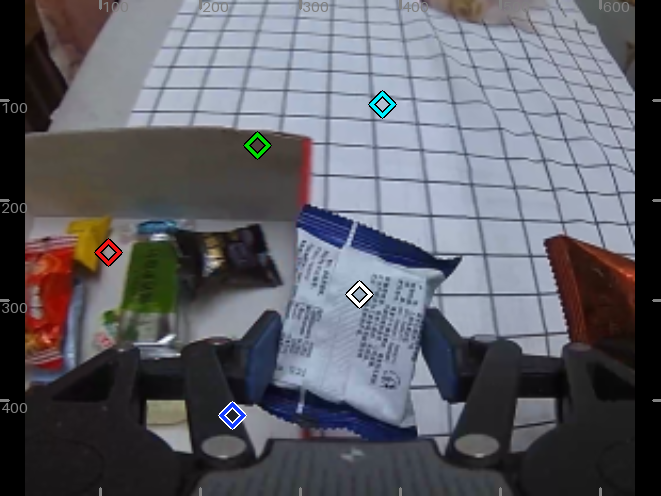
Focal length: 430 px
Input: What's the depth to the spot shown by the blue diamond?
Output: I'd estimate 2.9in.
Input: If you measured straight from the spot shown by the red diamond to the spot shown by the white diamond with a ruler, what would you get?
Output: Close to 11.1in.
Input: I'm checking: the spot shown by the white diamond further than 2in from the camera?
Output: yes
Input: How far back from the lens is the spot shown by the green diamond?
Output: 11.0in from the camera.
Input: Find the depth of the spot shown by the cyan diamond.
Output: 17.4in or so.
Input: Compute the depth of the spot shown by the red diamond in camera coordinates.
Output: The camera is 13.3in from the spot shown by the red diamond.
